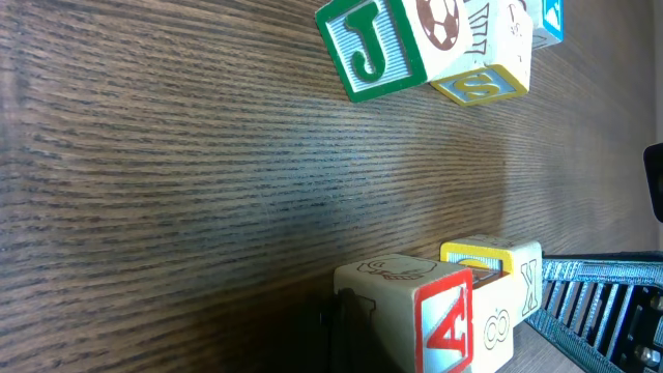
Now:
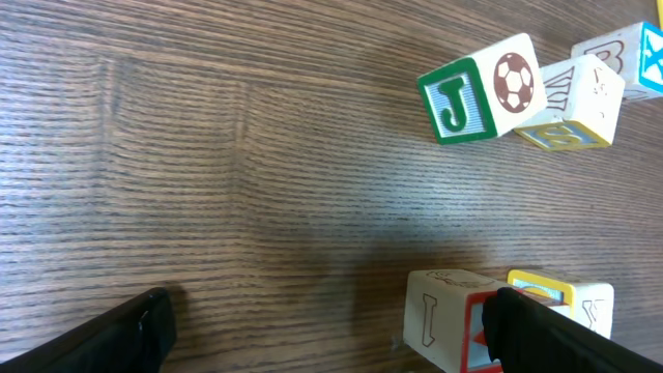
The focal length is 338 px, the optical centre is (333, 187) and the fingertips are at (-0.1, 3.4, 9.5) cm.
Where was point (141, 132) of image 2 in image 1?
out of view
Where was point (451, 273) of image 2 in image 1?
[384, 261]
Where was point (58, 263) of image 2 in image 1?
out of view
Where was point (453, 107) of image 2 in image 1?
[366, 48]
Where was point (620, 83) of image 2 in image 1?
[530, 24]
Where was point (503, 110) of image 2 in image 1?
[431, 45]
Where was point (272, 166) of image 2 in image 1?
[95, 149]
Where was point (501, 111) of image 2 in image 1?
[429, 46]
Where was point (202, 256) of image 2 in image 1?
out of view
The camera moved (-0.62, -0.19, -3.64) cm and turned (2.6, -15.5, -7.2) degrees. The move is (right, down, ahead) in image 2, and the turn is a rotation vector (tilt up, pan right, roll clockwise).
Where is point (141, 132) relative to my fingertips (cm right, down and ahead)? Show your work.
Match in image 1: out of view, so can't triangulate
Depth ~ 9.5 cm
Right of the camera = (x - centre x) * depth / focal length = (141 - 333) * 9.5 / 338 = -5.4 cm
Down from the camera = (y - centre y) * depth / focal length = (132 - 187) * 9.5 / 338 = -1.5 cm
From the fingertips = (right, down, depth) - fingertips = (-5.4, -1.5, 9.5) - (-0.1, 3.4, 9.5) = (-5.3, -4.9, 0.0) cm
Between the fingers? no
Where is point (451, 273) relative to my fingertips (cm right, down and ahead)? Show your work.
Match in image 1: (384, 261)
Lens distortion: small
Corrected for the turn = (384, 261) rotated by (-2.6, 15.5, 7.2) degrees = (473, 296)
Parallax in y = 296 - 273 = 23 px
Pixels from centre = 296 - 187 = 109 px
Depth = (focal length * move down - pixels from centre * move ahead) / parallax = (338 * (-0.19) - 109 * (-3.64)) / 23 = (-64.22 - (-396.76)) / 23 = 332.54 / 23 = 14.5 cm
Right of the camera = (x - centre x) * depth / focal length = (451 - 333) * 14.5 / 338 = 5.1 cm
Down from the camera = (y - centre y) * depth / focal length = (273 - 187) * 14.5 / 338 = 3.7 cm
From the fingertips = (right, down, depth) - fingertips = (5.1, 3.7, 14.5) - (-0.1, 3.4, 9.5) = (5.2, 0.3, 5.0) cm
Between the fingers? no
